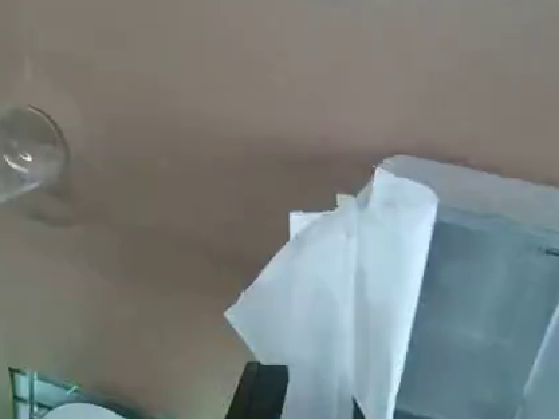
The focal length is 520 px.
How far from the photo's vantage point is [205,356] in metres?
0.475

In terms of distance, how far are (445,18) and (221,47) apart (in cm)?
15.6

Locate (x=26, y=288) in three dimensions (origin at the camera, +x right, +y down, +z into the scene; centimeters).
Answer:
(-23.8, 7.5, 51.3)

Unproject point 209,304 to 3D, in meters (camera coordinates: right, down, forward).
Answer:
(-0.059, 0.083, 0.455)

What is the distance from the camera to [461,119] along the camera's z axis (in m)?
0.343

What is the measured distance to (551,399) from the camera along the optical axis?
10.10 inches

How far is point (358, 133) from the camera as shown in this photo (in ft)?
1.207

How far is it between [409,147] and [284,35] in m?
0.116

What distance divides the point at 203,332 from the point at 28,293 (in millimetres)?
178

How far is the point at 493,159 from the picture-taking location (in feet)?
1.129

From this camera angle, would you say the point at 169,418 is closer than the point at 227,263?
No

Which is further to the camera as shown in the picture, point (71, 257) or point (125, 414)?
point (125, 414)

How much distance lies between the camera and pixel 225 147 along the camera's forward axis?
0.403m

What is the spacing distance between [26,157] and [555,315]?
0.422 meters

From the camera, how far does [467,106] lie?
339 mm

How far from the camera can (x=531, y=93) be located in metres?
0.324
